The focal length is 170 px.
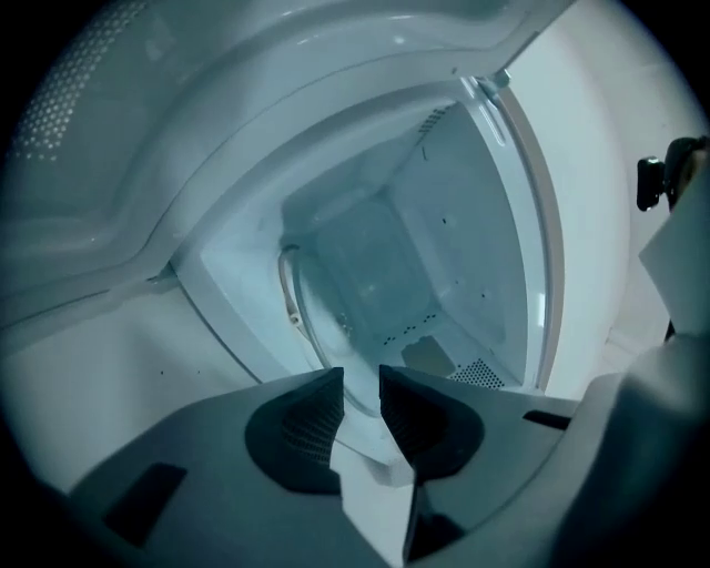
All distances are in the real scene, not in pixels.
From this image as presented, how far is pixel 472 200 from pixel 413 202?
119mm

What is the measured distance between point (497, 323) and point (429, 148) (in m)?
0.218

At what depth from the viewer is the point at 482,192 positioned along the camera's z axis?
0.097m

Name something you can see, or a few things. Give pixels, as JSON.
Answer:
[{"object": "plate", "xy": [334, 300]}]

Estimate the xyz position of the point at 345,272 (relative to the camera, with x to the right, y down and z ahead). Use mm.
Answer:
(-24, -18, 317)

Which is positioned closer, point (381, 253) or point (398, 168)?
point (398, 168)

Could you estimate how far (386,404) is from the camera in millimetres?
89

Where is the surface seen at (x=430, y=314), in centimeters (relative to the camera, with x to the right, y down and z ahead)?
(15.0, 6.8, 32.7)

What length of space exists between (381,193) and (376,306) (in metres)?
0.213

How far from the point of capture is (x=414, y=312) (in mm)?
342

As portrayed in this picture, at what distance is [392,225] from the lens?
11.88 inches

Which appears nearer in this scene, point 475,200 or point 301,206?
point 475,200

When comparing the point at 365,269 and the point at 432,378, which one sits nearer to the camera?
the point at 432,378

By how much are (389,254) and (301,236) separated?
16.4 centimetres

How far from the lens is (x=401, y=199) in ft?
0.805

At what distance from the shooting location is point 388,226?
0.992ft

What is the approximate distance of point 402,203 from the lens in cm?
25.4

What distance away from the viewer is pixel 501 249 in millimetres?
116
